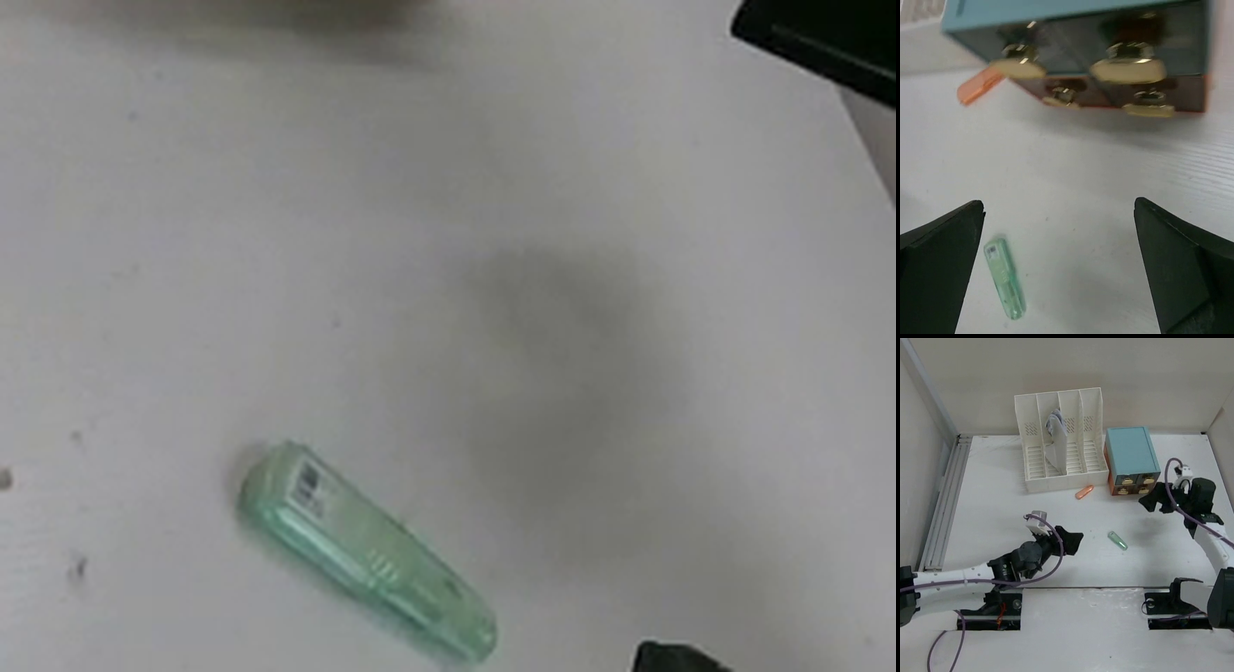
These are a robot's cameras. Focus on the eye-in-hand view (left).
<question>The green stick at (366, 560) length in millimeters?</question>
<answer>86 mm</answer>
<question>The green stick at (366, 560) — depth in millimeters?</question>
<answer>358 mm</answer>
